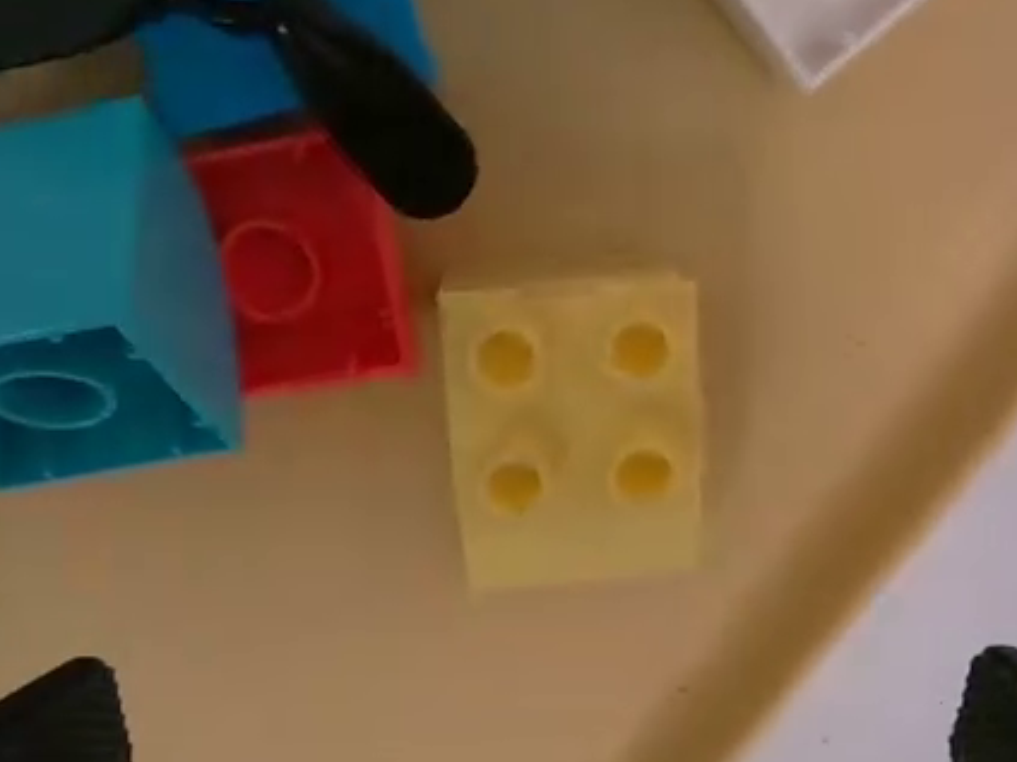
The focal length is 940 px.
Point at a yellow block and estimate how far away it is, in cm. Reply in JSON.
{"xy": [578, 431], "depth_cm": 12.2}
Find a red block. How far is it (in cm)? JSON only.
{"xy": [296, 256], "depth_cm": 12.2}
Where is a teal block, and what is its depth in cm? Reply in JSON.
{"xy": [27, 284], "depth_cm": 9.5}
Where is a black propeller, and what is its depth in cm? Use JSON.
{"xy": [340, 73], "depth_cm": 10.4}
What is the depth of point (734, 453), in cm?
14.4
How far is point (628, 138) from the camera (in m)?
0.13
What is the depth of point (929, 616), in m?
0.15
